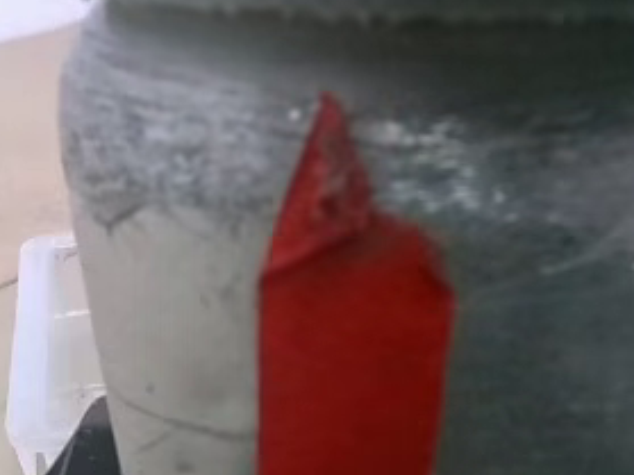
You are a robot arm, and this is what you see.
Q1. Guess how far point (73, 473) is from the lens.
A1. 71 mm.

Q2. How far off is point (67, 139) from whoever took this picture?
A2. 61 mm.

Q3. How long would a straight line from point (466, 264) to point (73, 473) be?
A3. 38 mm.

